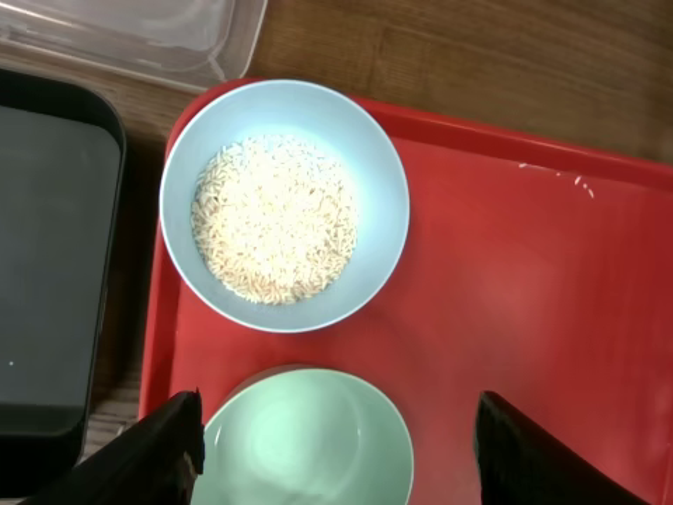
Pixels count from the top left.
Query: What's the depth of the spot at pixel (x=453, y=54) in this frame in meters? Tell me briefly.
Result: Maybe 0.285 m.
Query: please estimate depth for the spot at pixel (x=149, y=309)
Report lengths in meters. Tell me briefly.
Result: About 0.233 m.
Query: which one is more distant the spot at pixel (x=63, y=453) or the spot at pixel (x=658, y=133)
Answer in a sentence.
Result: The spot at pixel (x=658, y=133), it's more distant.
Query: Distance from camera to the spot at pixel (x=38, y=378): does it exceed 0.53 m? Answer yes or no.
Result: No.
